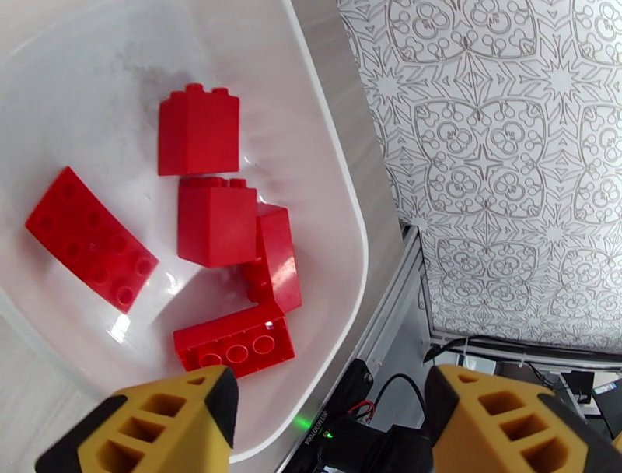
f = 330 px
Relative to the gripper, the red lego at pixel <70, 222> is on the left.
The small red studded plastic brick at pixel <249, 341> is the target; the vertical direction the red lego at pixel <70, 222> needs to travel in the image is down.
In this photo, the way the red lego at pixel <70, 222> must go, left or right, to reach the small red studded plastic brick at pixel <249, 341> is right.
